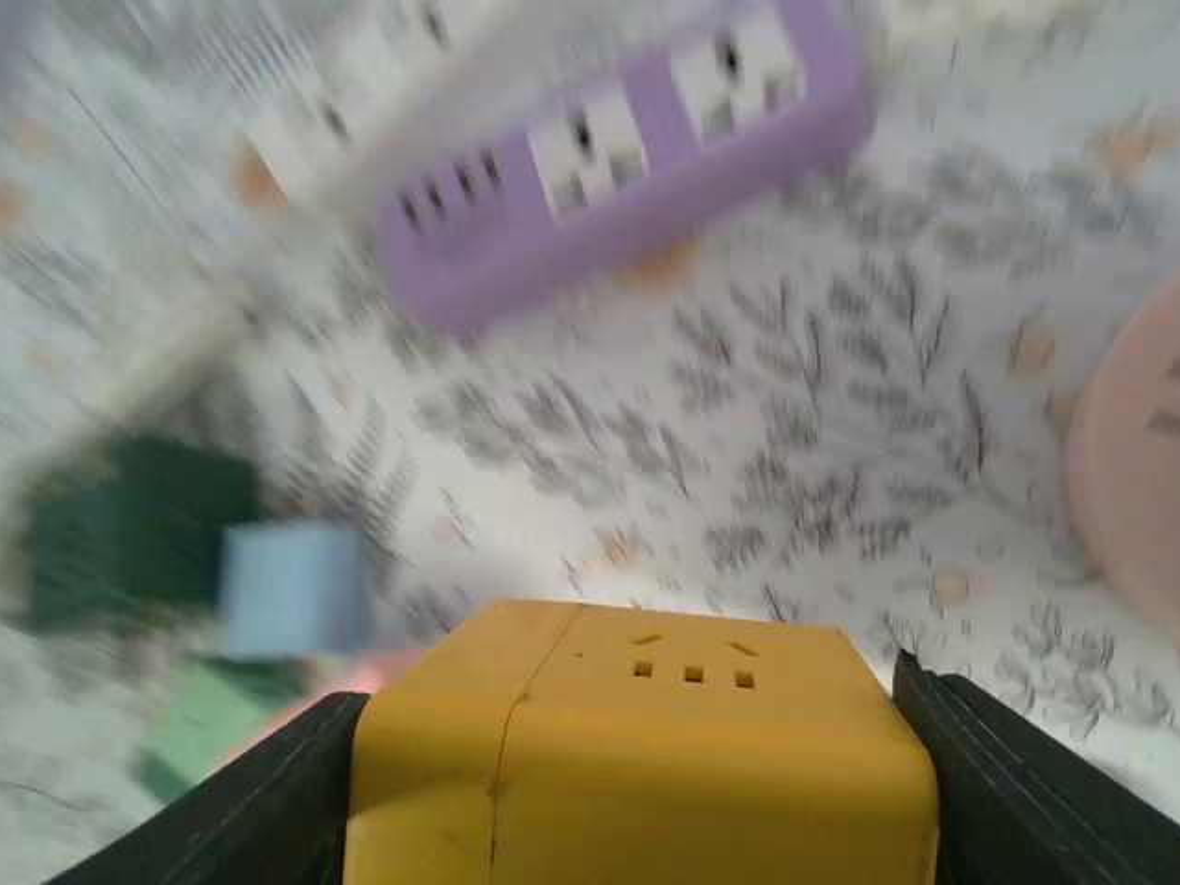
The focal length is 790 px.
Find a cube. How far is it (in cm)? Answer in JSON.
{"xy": [292, 572], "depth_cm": 25.5}
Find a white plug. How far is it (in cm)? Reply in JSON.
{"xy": [738, 72], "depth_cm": 23.1}
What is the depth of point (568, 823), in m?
0.080
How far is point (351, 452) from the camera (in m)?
0.289
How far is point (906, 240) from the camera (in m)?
0.234
